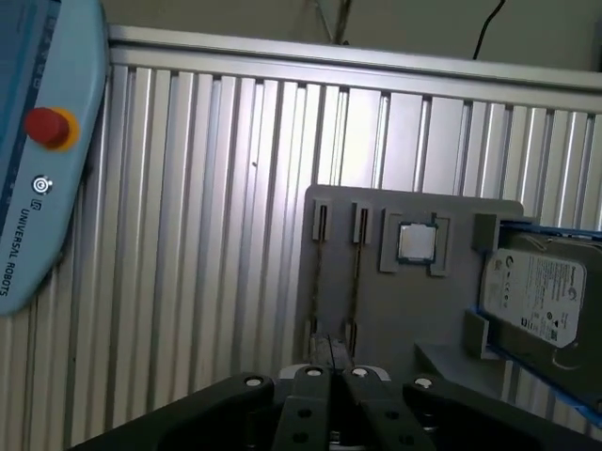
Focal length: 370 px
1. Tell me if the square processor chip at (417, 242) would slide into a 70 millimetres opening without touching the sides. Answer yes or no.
Yes
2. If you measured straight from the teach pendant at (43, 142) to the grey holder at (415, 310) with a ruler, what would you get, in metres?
0.353 metres
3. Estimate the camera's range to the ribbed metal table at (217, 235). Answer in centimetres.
35.4 centimetres
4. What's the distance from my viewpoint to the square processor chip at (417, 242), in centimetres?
33.6 centimetres
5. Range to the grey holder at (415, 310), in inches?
13.8 inches
